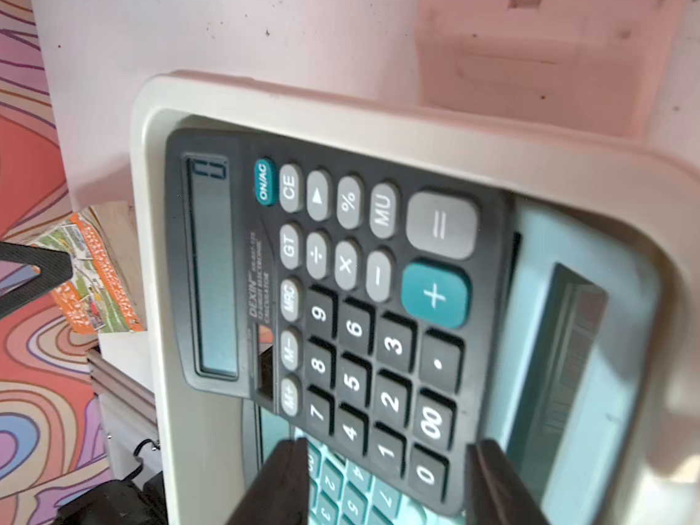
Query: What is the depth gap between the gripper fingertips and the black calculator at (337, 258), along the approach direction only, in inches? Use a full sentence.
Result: Measured along the approach axis, the fingertips are short of the black calculator at (337, 258) by 2.7 inches.
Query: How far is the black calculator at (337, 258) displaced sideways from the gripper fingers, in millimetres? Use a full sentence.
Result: The side offset from the fingertips to the black calculator at (337, 258) works out to 22 millimetres left.
